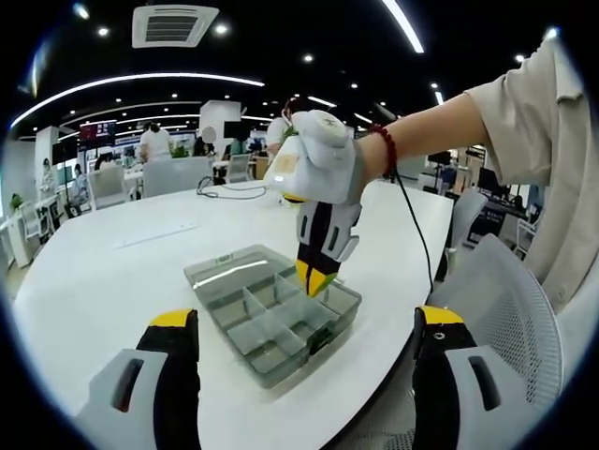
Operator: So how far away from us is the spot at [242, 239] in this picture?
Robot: Around 47.1 centimeters.
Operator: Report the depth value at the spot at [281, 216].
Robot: Somewhere near 64.8 centimeters.
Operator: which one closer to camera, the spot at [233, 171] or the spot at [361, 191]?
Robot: That's the spot at [361, 191].
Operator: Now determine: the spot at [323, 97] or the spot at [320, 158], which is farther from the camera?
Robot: The spot at [323, 97] is further away.
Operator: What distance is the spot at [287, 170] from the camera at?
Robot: Maybe 15.0 centimeters.
